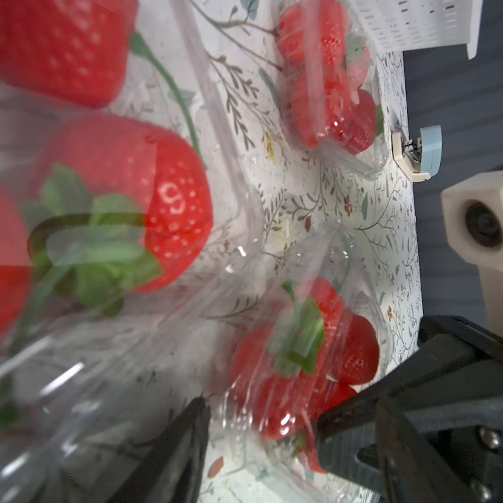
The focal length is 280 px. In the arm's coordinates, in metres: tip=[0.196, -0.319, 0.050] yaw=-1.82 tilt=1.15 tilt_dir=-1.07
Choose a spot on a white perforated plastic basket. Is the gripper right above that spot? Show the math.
White perforated plastic basket: pixel (406, 25)
Spot straight below the gripper: (255, 403)
Gap right in the picture ≈ 0.174 m
Gap up in the picture ≈ 0.296 m
Picture right, in the arm's axes = (cos(yaw), sin(yaw)) = (cos(-1.82), sin(-1.82)) = (-0.247, -0.969)
Picture up, in the arm's axes = (-sin(yaw), cos(yaw)) = (0.969, -0.247)
Move = gap right · picture right + gap up · picture up = 0.174 · (-0.247, -0.969) + 0.296 · (0.969, -0.247) = (0.244, -0.242) m
Target = tip + move = (0.196, -0.319) + (0.244, -0.242) = (0.440, -0.561) m
Distance to move = √(0.244² + (-0.242)²) = 0.344 m
Lined up (within 0.02 m)? 0.344 ≥ 0.02, so no
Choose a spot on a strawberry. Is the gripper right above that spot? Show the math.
Strawberry: pixel (289, 35)
Spot straight below the gripper: (255, 403)
Gap right in the picture ≈ 0.026 m
Gap up in the picture ≈ 0.176 m
Picture right, in the arm's axes = (cos(yaw), sin(yaw)) = (cos(-1.82), sin(-1.82)) = (-0.247, -0.969)
Picture up, in the arm's axes = (-sin(yaw), cos(yaw)) = (0.969, -0.247)
Move = gap right · picture right + gap up · picture up = 0.026 · (-0.247, -0.969) + 0.176 · (0.969, -0.247) = (0.164, -0.069) m
Target = tip + move = (0.196, -0.319) + (0.164, -0.069) = (0.360, -0.388) m
Distance to move = √(0.164² + (-0.069)²) = 0.178 m
Lined up (within 0.02 m)? 0.178 ≥ 0.02, so no
